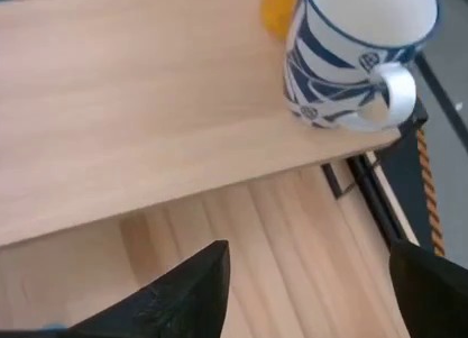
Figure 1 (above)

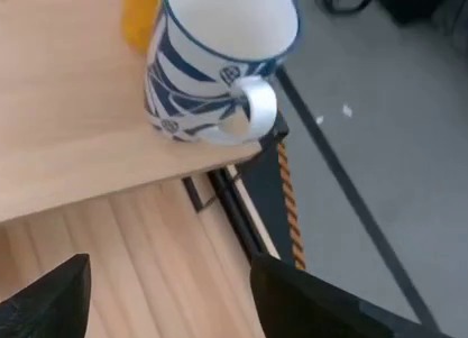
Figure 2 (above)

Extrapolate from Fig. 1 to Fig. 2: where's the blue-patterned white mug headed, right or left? left
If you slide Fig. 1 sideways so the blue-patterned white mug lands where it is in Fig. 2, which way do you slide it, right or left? left
